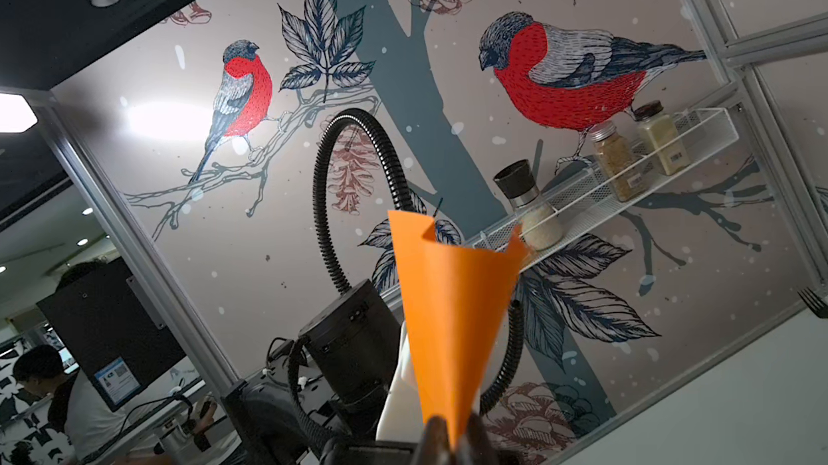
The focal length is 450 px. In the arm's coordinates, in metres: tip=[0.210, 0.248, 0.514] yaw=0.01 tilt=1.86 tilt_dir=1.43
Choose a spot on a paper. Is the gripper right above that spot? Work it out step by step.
Paper: at (452, 325)
Going straight down, the gripper lands at: (449, 434)
Gap right in the image ≈ 0.012 m
Gap up in the image ≈ -0.006 m (measured parallel to the ground, though from here the point appears above the landing spot)
Image right, in the arm's axes = (cos(yaw), sin(yaw)) = (cos(0.01), sin(0.01)) = (1.000, 0.010)
Image up, in the arm's axes = (-sin(yaw), cos(yaw)) = (-0.010, 1.000)
Move = gap right × image right + gap up × image up = 0.012 × (1.000, 0.010) + (-0.006) × (-0.010, 1.000) = (0.012, -0.006) m
Target = tip + move = (0.210, 0.248) + (0.012, -0.006) = (0.222, 0.242) m
Distance to move = √(0.012² + (-0.006)²) = 0.013 m
Lined up (within 0.02 m)? 0.013 < 0.02, so yes
